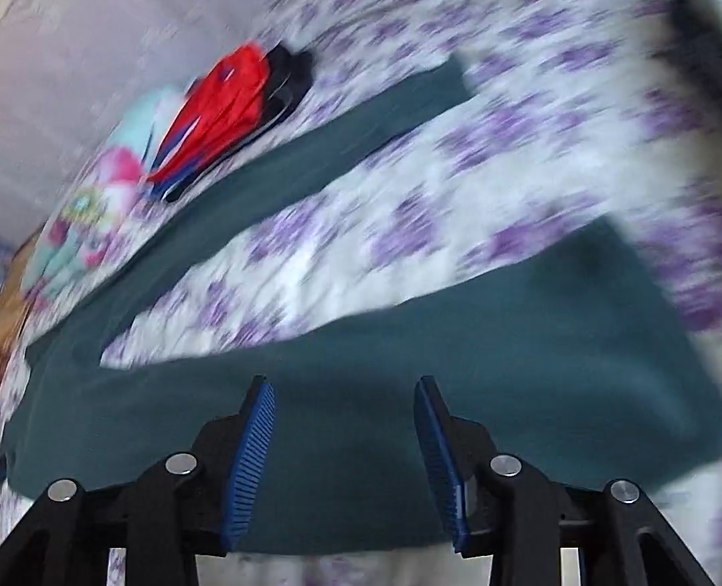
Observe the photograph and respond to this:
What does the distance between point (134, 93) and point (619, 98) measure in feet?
3.132

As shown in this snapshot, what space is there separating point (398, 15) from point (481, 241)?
0.439 m

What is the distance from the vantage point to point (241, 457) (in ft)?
0.268

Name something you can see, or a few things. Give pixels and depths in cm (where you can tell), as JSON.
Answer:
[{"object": "quilted pink-and-aqua blanket", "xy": [96, 222], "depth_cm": 54.4}, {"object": "pants", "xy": [410, 382]}]

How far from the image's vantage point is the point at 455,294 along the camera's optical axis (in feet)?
0.540

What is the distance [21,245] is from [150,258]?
109.4 centimetres

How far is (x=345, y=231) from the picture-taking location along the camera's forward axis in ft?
0.808

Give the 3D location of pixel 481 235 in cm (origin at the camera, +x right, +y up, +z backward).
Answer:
(5.5, 2.6, -18.3)

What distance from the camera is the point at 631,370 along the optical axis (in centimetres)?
10.6

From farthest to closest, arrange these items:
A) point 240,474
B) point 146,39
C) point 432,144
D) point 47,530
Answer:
point 146,39, point 432,144, point 240,474, point 47,530

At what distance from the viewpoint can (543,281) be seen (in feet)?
0.475

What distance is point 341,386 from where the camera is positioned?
6.55 inches

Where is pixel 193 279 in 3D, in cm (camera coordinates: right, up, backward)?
(-14.0, 1.1, -32.5)

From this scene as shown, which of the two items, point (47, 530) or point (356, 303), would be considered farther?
point (356, 303)

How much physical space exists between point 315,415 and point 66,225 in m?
0.622

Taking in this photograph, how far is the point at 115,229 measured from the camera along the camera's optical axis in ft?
1.860

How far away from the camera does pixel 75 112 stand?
767mm

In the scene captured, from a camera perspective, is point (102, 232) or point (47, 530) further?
point (102, 232)
